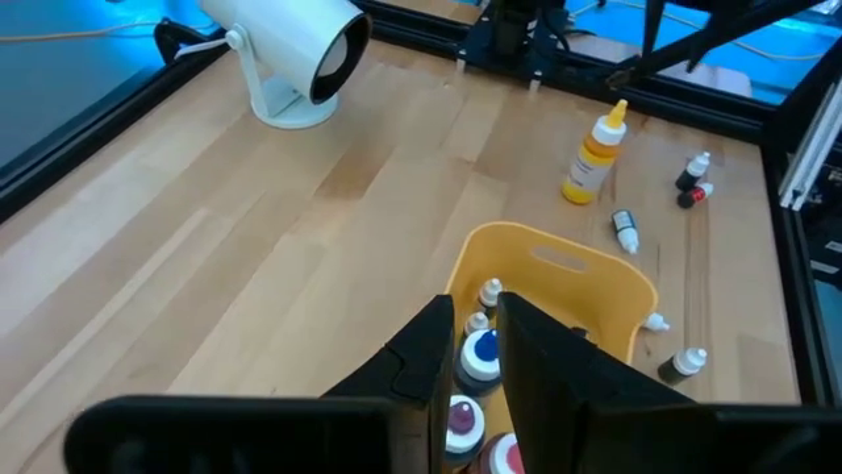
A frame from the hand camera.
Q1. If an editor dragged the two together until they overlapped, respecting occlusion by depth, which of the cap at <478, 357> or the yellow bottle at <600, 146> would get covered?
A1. The yellow bottle.

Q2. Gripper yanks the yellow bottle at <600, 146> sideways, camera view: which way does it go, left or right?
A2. Left.

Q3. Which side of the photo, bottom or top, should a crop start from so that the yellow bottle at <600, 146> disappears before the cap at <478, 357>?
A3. Top.

